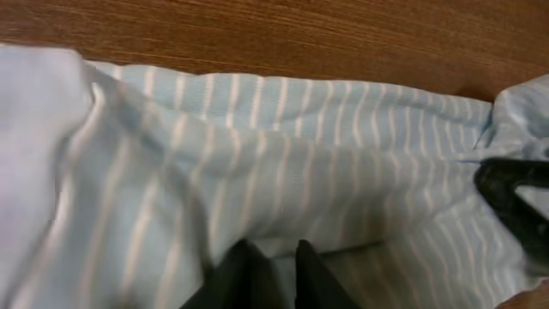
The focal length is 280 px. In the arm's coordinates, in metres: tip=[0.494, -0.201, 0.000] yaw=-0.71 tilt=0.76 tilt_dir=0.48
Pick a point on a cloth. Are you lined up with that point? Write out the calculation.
Cloth: pixel (191, 162)
Spot straight below the gripper: (262, 250)
Gap right in the picture ≈ -0.029 m
Gap up in the picture ≈ 0.032 m
Picture right, in the arm's axes = (cos(yaw), sin(yaw)) = (cos(-0.71), sin(-0.71)) = (0.758, -0.652)
Picture up, in the arm's axes = (-sin(yaw), cos(yaw)) = (0.652, 0.758)
Move = gap right × picture right + gap up × picture up = -0.029 × (0.758, -0.652) + 0.032 × (0.652, 0.758) = (-0.001, 0.043) m
Target = tip + move = (0.494, -0.201) + (-0.001, 0.043) = (0.493, -0.158) m
Length of the move = √((-0.001)² + 0.043²) = 0.043 m
Lined up (within 0.02 m)? 0.043 ≥ 0.02, so no
